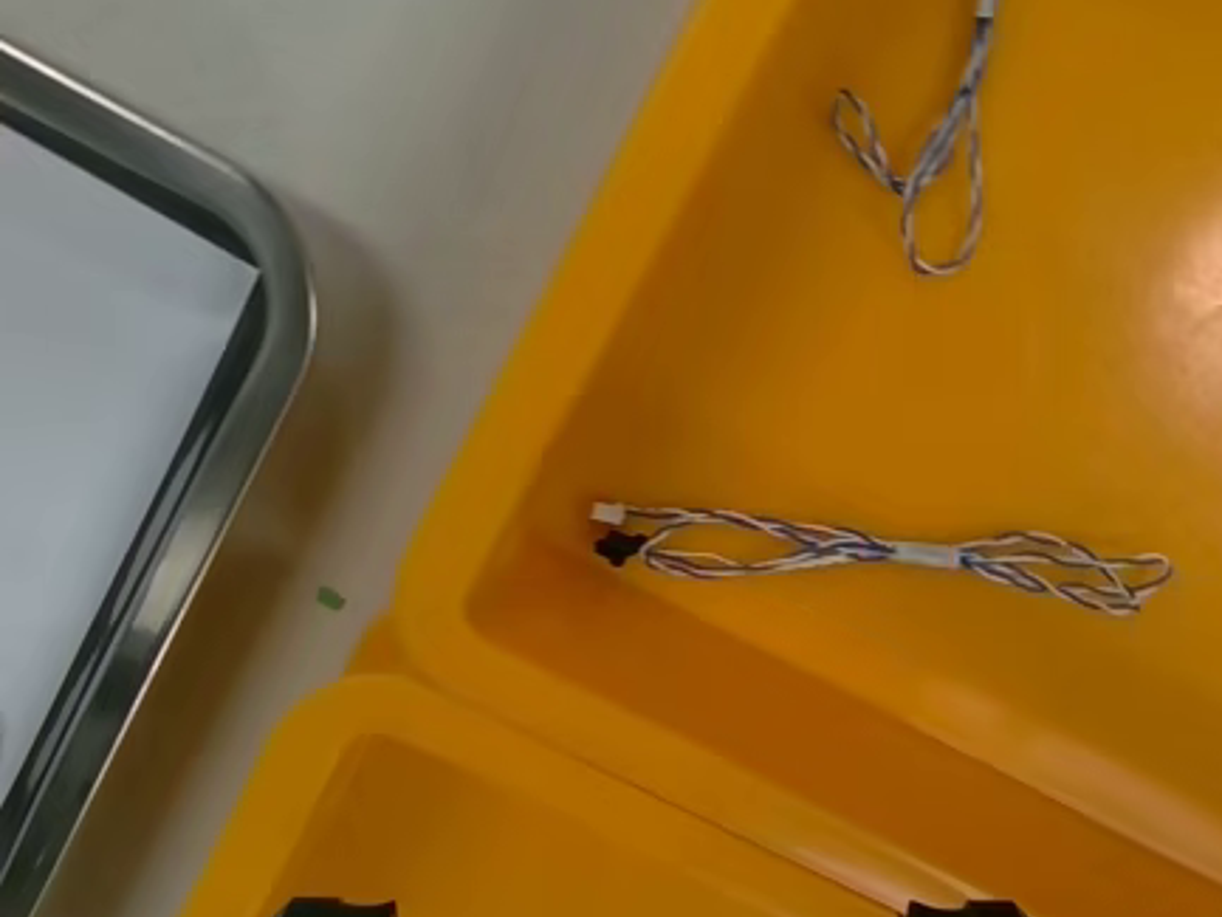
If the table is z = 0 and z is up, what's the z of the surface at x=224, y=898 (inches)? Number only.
2.6
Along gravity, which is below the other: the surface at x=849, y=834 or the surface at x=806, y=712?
surface at x=806, y=712
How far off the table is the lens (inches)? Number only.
11.7
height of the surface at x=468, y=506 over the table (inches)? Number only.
2.7
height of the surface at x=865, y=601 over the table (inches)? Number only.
0.0
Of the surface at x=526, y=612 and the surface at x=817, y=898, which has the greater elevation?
surface at x=817, y=898
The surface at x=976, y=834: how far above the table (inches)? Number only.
1.7
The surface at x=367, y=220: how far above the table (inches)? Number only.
0.0
